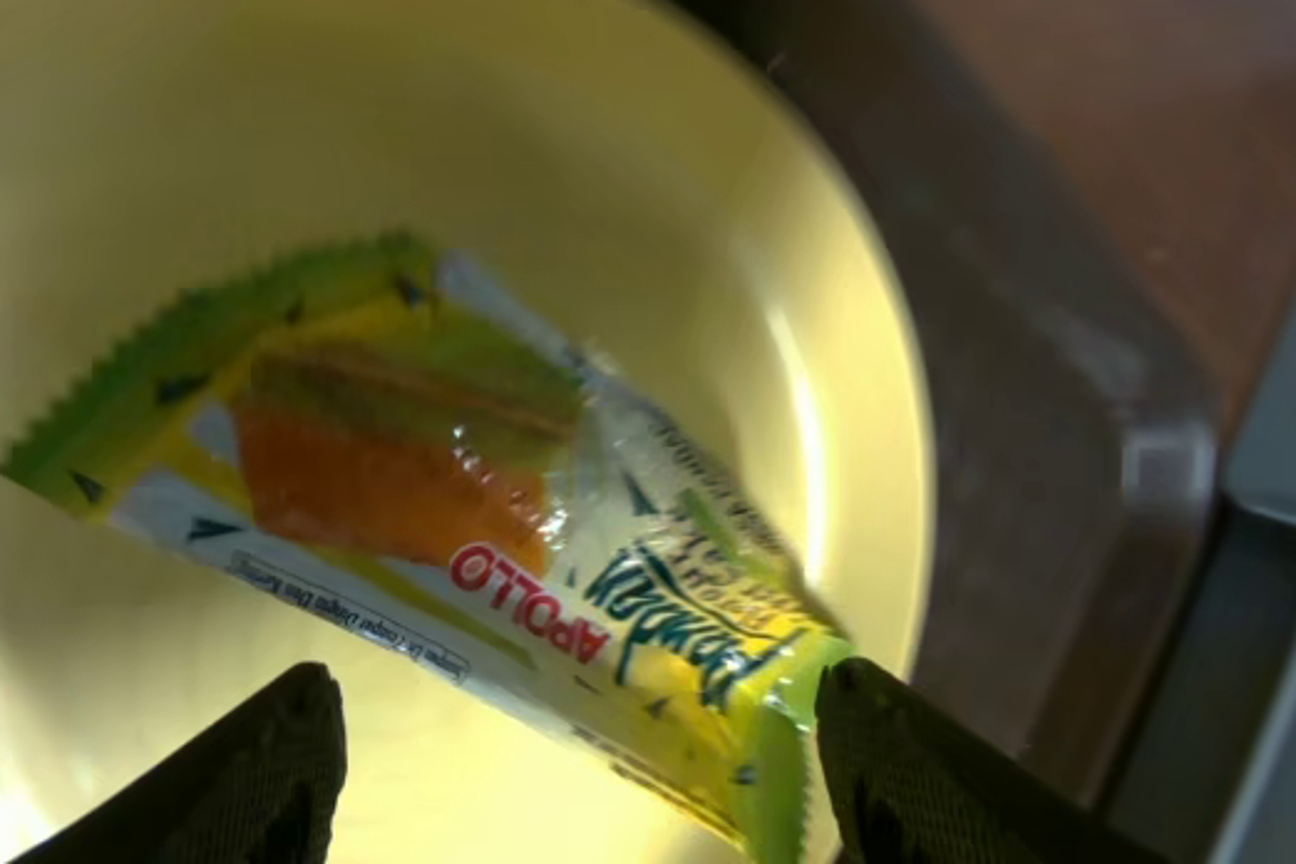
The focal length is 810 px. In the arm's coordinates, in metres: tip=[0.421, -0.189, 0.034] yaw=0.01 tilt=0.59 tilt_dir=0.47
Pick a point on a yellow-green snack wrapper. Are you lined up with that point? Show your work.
Yellow-green snack wrapper: at (497, 542)
Going straight down, the gripper lands at: (477, 619)
Gap right in the picture ≈ 0.004 m
Gap up in the picture ≈ 0.011 m
Picture right, in the arm's axes = (cos(yaw), sin(yaw)) = (cos(0.01), sin(0.01)) = (1.000, 0.010)
Picture up, in the arm's axes = (-sin(yaw), cos(yaw)) = (-0.010, 1.000)
Move = gap right * picture right + gap up * picture up = 0.004 * (1.000, 0.010) + 0.011 * (-0.010, 1.000) = (0.004, 0.011) m
Goal = tip + move = (0.421, -0.189) + (0.004, 0.011) = (0.425, -0.178) m
Distance to move = sqrt(0.004^2 + 0.011^2) = 0.012 m
Lined up (within 0.02 m)? 0.012 < 0.02, so yes
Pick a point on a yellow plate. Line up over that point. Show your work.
Yellow plate: at (26, 219)
Going straight down, the gripper lands at: (477, 619)
Gap right in the picture ≈ -0.049 m
Gap up in the picture ≈ 0.055 m
Picture right, in the arm's axes = (cos(yaw), sin(yaw)) = (cos(0.01), sin(0.01)) = (1.000, 0.010)
Picture up, in the arm's axes = (-sin(yaw), cos(yaw)) = (-0.010, 1.000)
Move = gap right * picture right + gap up * picture up = -0.049 * (1.000, 0.010) + 0.055 * (-0.010, 1.000) = (-0.050, 0.055) m
Goal = tip + move = (0.421, -0.189) + (-0.050, 0.055) = (0.371, -0.134) m
Distance to move = sqrt((-0.050)^2 + 0.055^2) = 0.074 m
Lined up before moving (within 0.02 m)? 0.074 >= 0.02, so no
